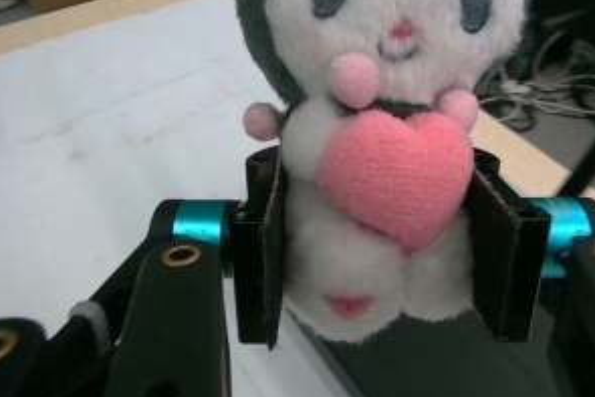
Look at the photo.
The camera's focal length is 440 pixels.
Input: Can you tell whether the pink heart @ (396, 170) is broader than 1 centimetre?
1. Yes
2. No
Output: 1
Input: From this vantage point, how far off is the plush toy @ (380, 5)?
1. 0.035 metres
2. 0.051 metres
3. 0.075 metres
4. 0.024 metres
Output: 3
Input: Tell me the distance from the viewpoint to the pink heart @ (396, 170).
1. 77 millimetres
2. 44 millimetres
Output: 1
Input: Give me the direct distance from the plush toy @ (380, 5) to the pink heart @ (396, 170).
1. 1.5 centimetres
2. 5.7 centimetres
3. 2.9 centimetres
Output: 3
